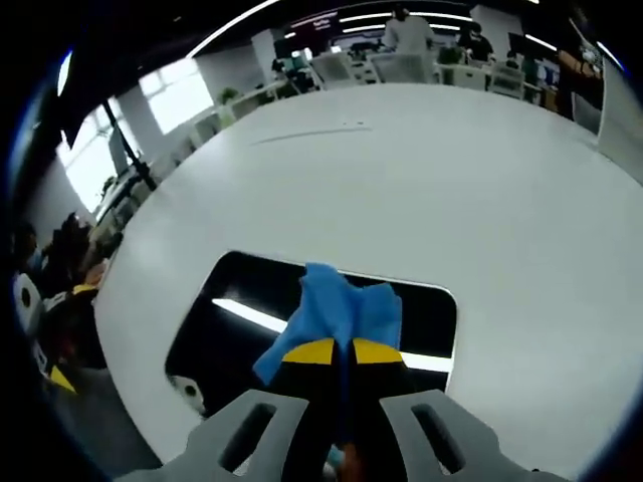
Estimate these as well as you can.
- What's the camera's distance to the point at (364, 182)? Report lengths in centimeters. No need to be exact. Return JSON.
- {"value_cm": 24}
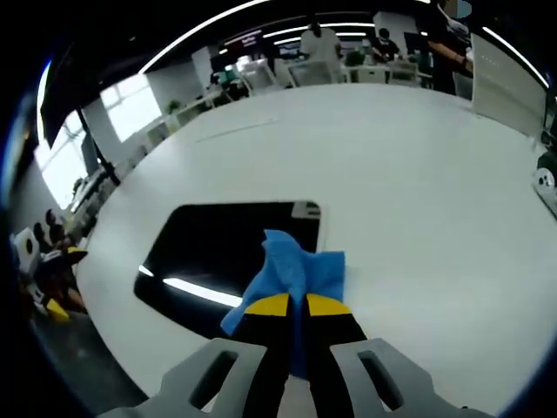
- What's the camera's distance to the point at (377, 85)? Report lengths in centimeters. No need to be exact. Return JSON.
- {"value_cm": 65}
